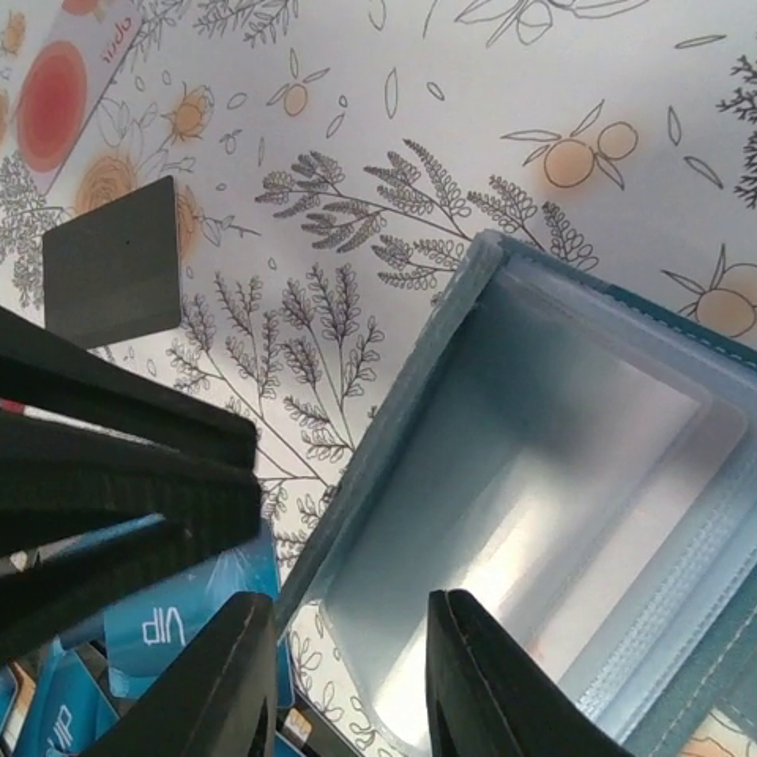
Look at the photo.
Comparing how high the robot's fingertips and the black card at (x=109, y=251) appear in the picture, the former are lower.
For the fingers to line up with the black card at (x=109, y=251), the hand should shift 0.096 meters to the left.
